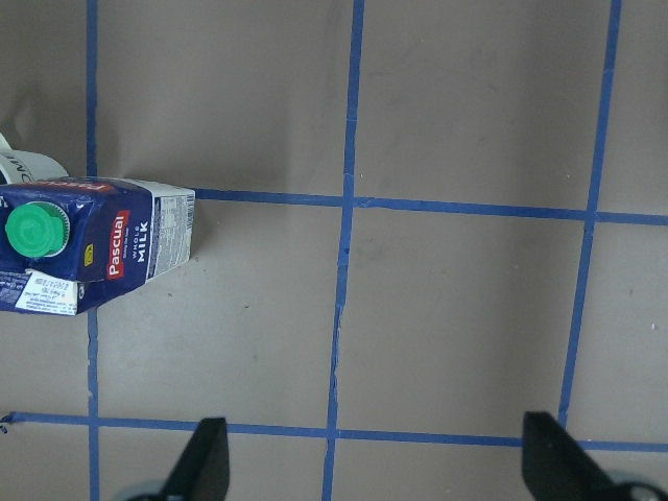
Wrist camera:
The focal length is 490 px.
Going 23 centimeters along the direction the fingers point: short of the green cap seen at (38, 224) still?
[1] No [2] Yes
[1] No
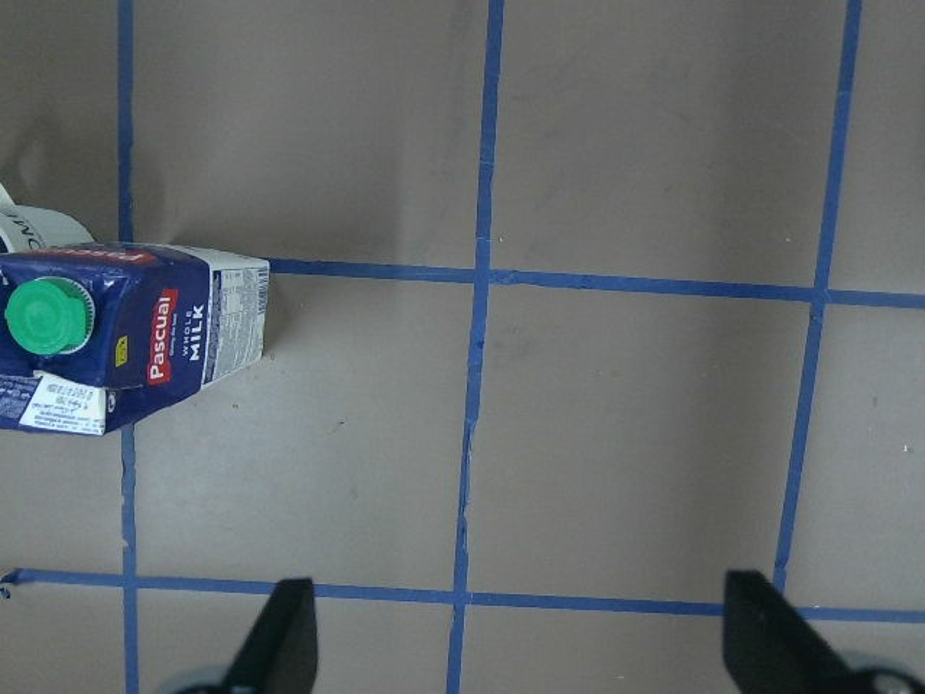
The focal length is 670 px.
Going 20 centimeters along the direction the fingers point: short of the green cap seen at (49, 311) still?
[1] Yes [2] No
[2] No
